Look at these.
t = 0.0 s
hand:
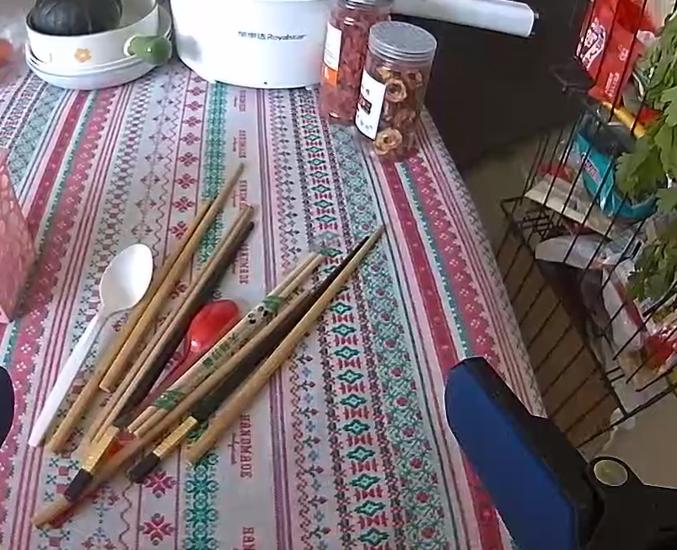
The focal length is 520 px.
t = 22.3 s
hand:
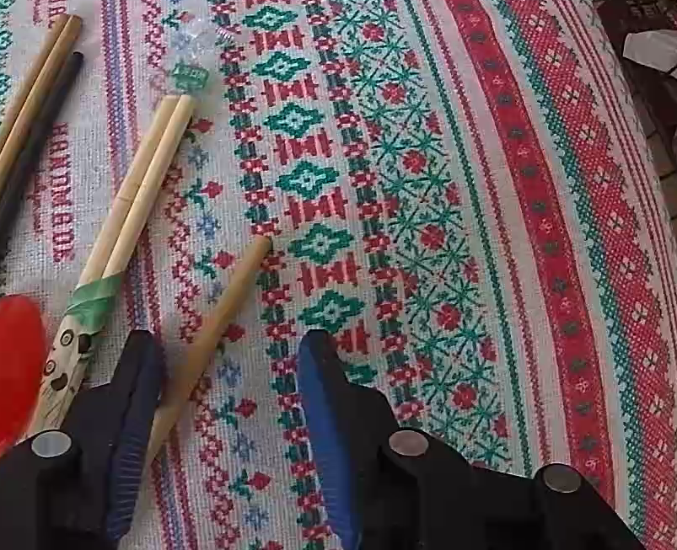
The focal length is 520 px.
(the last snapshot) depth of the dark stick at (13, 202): 11.7 centimeters.
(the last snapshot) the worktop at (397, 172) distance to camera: 14.2 centimeters.
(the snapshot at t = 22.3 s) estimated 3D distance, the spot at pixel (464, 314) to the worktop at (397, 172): 4.3 centimeters.
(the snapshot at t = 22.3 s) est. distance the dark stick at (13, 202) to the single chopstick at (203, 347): 6.4 centimeters.
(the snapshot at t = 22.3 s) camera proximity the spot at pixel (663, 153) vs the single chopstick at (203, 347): The single chopstick at (203, 347).
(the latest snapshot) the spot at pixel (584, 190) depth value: 15.0 centimeters.
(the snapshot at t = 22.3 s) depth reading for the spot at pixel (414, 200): 14.1 centimeters.
